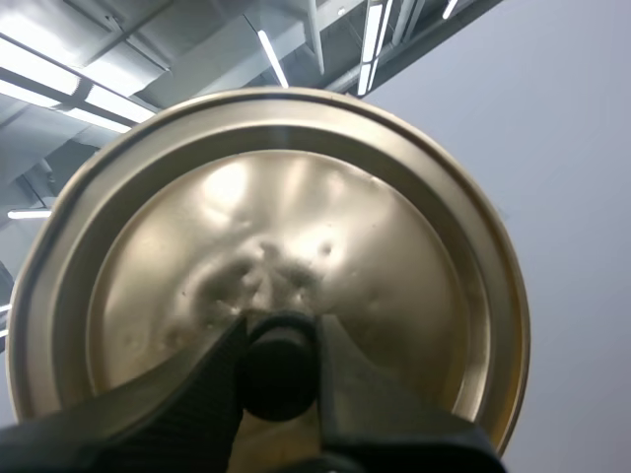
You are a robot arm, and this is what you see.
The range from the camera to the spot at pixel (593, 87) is 20.2 inches.
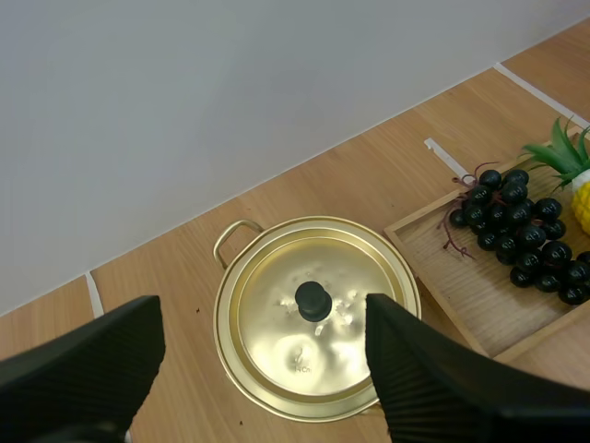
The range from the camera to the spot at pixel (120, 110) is 12.0 inches.
